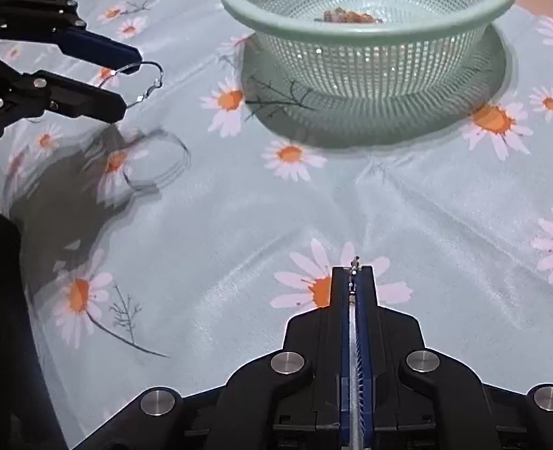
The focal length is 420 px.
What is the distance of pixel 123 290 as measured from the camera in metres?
0.227

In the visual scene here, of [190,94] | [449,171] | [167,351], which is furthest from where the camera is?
[190,94]

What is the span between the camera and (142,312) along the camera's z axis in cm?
21.7

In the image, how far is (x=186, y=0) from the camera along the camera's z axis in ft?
1.399

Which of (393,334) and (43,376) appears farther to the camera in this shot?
(43,376)

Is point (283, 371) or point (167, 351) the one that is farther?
point (167, 351)

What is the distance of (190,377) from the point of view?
191mm

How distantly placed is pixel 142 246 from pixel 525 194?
22.4cm

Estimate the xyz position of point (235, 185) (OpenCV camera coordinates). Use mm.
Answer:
(-25, -24, 251)

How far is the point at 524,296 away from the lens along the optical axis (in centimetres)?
17.6

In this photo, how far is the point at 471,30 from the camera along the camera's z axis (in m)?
0.187

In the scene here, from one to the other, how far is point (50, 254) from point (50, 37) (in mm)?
142

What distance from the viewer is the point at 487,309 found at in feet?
0.584

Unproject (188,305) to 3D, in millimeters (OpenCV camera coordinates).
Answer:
(-47, 43, 213)

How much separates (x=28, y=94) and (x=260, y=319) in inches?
6.27

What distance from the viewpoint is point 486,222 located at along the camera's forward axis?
20.1 centimetres

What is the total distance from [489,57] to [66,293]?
13.62 inches
